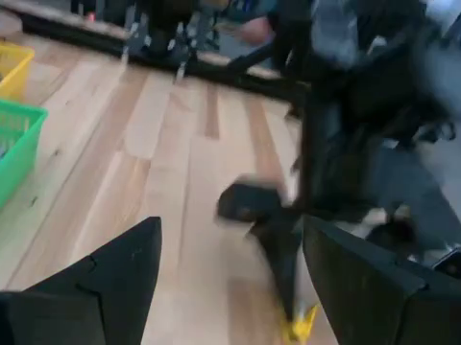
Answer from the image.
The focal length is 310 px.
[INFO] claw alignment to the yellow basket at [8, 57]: Left: 0.257 meters / up: 0.062 meters.
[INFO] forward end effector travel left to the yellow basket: 0.312 meters.
